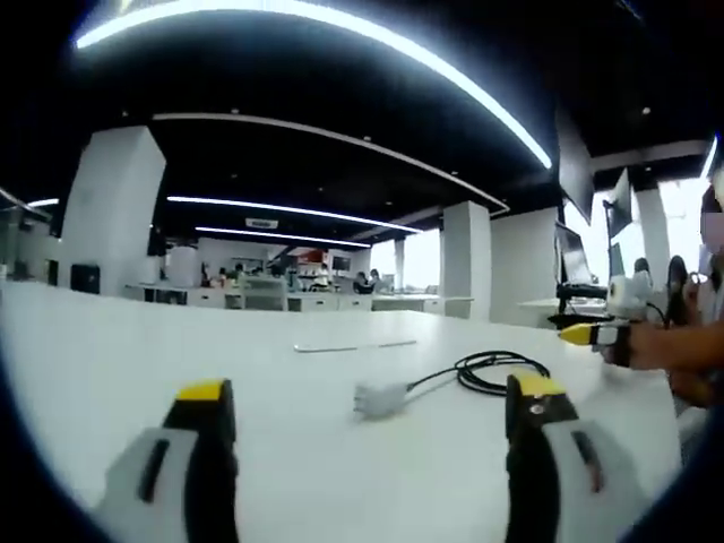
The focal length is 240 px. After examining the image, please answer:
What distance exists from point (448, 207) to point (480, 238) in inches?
38.21

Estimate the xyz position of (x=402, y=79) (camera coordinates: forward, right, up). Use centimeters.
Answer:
(179.2, 35.7, 189.7)

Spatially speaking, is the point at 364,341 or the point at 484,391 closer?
the point at 484,391

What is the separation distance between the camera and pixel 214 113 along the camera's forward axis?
6.094ft

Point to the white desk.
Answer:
(136, 351)

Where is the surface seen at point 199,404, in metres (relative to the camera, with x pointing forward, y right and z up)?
(0.065, -0.066, -0.053)

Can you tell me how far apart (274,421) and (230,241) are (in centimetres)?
652.9

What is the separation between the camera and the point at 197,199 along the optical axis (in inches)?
154.94

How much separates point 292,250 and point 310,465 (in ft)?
21.054

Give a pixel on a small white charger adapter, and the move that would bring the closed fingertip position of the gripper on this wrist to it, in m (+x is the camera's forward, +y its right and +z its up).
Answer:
(378, 398), offset (0.091, 0.015, -0.080)

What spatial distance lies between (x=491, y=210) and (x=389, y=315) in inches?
188.44

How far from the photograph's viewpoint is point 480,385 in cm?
26.4

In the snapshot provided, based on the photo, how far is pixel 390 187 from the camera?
4.233 metres

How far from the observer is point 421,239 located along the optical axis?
6010mm

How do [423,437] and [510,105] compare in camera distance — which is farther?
[510,105]

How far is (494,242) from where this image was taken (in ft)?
16.289

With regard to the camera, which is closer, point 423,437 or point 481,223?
point 423,437

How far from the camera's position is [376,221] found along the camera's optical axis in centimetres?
560.6

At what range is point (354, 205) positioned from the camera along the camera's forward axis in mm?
5050

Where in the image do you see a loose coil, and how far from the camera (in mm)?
(499, 369), 331 mm
